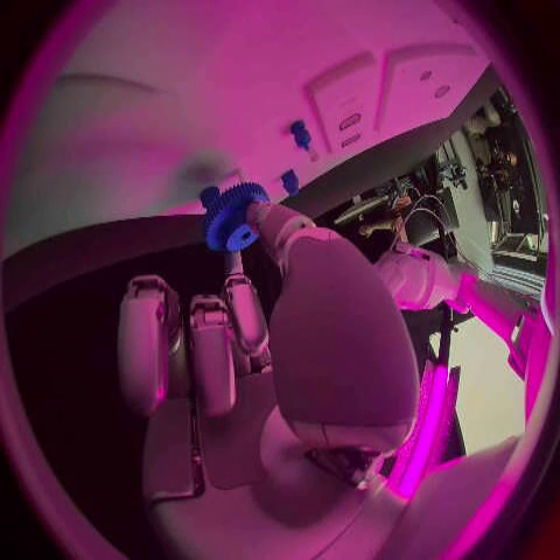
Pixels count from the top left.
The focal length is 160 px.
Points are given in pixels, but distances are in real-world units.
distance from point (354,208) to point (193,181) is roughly 154.9 centimetres
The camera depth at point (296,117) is 10.2 centimetres.
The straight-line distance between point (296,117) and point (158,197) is 13.3 centimetres.
